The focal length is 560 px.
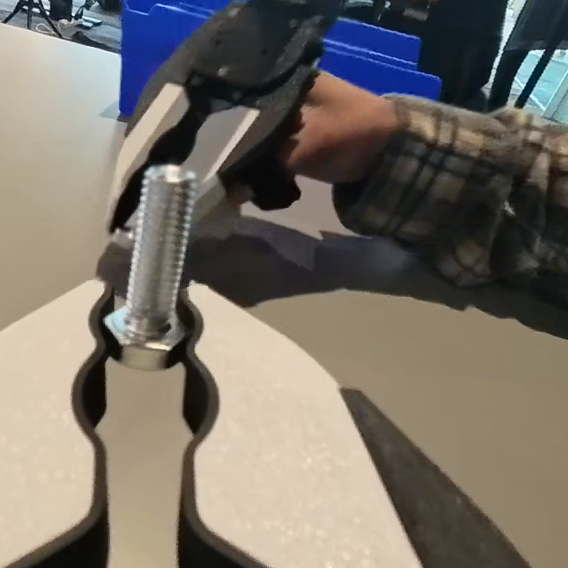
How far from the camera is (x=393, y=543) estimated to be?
0.237 feet

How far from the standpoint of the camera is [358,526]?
73mm

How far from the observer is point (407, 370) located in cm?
33.4

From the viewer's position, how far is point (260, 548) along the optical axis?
0.221 feet

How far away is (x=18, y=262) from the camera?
0.30 meters

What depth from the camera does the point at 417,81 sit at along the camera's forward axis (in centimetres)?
51.1

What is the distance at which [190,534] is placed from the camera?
6.9cm
